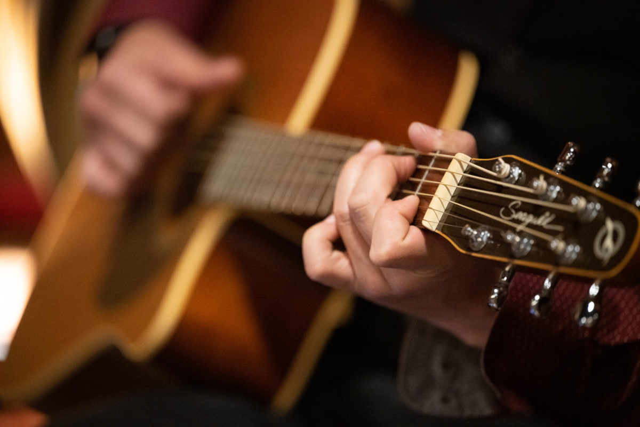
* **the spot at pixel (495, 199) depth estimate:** 46.5 centimetres
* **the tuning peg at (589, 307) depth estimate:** 42.0 centimetres
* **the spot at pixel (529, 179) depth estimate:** 45.0 centimetres
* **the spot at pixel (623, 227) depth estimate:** 41.3 centimetres
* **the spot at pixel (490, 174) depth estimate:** 46.8 centimetres
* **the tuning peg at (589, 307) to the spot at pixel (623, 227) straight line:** 4.8 centimetres
